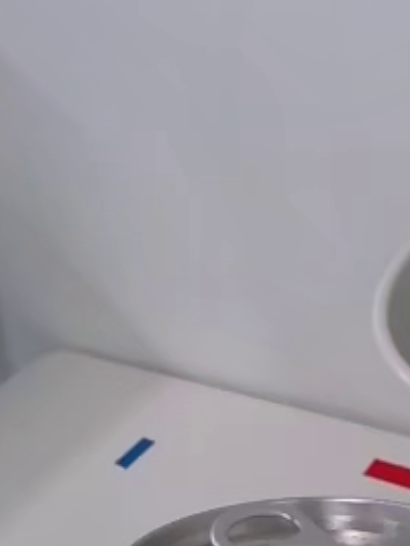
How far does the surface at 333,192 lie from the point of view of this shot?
52.7 centimeters
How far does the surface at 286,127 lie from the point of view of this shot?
52.8 centimeters
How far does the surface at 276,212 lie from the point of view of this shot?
57.3 centimeters
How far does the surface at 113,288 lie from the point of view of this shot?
75.6 centimeters
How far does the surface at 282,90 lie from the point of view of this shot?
51.5 centimeters
